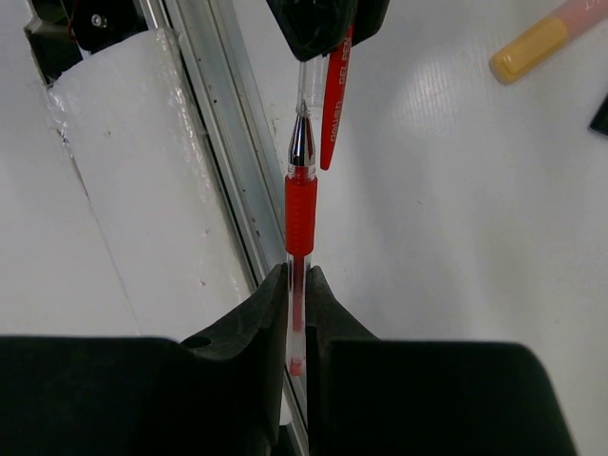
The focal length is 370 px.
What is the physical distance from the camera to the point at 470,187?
0.978 feet

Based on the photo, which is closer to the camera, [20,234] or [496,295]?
[496,295]

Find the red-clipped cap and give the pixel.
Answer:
(332, 95)

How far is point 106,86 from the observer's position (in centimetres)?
34.9

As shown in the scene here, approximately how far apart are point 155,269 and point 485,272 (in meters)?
0.319

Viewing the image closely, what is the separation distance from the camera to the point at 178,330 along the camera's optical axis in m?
0.400

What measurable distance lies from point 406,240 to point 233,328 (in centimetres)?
25.7

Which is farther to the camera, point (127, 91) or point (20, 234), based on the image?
point (20, 234)

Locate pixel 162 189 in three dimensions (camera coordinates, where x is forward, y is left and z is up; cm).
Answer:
(36.2, 14.5, 3.5)

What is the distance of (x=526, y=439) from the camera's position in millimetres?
28

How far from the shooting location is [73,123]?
1.217ft

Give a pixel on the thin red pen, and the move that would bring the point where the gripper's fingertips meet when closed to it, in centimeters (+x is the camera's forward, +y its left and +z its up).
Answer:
(299, 214), offset (-3.0, -0.2, 2.3)

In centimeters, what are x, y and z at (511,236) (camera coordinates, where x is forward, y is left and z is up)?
(29.9, -16.1, -0.9)

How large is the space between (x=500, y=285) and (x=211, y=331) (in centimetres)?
29.1

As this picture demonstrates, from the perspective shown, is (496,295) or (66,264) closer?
(496,295)

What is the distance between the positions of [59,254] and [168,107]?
0.226 m

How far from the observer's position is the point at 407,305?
1.100 ft

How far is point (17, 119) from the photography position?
39.1cm

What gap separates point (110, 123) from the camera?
1.175 feet
